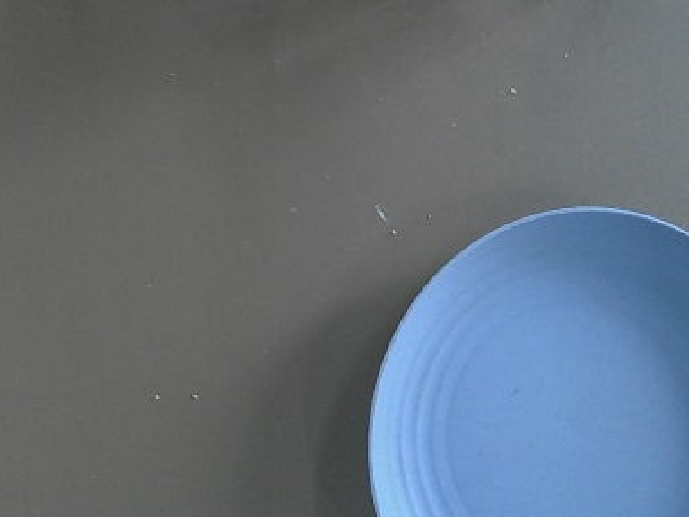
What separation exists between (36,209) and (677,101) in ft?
1.10

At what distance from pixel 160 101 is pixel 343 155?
9.3cm

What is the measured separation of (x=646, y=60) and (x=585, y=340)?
0.15 metres

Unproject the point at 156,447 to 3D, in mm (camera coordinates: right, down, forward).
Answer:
(-87, 88, 388)

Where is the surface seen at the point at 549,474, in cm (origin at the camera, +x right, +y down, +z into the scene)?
(10.1, 10.7, 42.1)

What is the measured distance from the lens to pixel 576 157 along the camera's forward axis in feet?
1.45

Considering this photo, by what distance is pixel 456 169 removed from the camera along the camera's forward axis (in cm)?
42.7

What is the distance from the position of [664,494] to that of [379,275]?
0.593ft

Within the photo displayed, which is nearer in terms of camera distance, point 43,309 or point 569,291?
point 43,309

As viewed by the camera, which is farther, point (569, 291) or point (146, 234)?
point (569, 291)

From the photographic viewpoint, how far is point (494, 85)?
0.43 m

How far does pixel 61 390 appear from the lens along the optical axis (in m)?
0.38

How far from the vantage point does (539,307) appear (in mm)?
425

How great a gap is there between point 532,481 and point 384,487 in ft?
0.26

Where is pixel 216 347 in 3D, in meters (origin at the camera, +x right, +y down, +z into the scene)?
(-0.061, 0.042, 0.397)

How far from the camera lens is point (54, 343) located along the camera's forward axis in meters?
0.38

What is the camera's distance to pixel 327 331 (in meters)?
0.41

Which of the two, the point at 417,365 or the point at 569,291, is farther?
the point at 569,291

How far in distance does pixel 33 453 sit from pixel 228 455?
3.47 inches

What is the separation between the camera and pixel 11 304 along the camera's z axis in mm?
379

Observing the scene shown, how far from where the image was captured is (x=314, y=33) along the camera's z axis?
41.6cm
